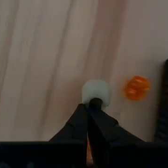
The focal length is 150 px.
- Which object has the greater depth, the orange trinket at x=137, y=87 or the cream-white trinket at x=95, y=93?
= orange trinket
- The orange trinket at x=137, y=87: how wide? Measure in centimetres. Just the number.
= 2.3
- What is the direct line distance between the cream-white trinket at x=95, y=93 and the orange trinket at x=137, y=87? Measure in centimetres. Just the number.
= 4.9
